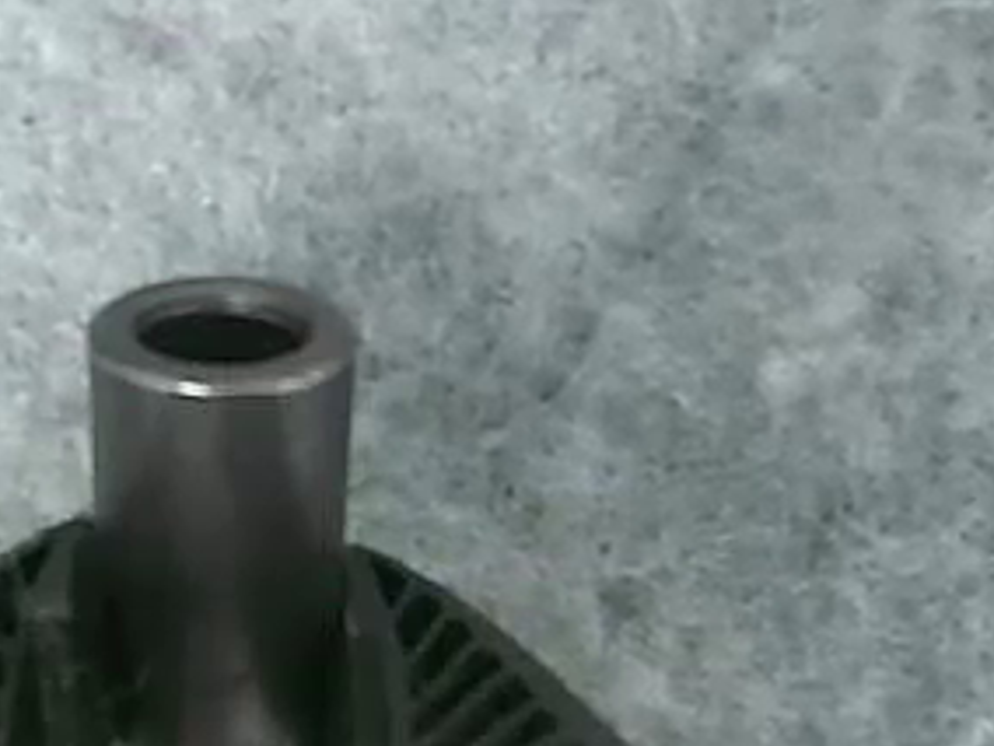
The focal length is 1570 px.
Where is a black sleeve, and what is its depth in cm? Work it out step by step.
Position in the image: (215, 506)
Opposite edges: (103, 541), (344, 541)
Size in the image = 344 - 103 = 241 px
Physical size ≈ 1.8 cm
Distance from the camera = focal length * physical size / size in the image = 1570 * 1.8 / 241 = 11.7 cm
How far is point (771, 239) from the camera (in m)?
0.150
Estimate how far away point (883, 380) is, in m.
0.150
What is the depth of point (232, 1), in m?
0.146
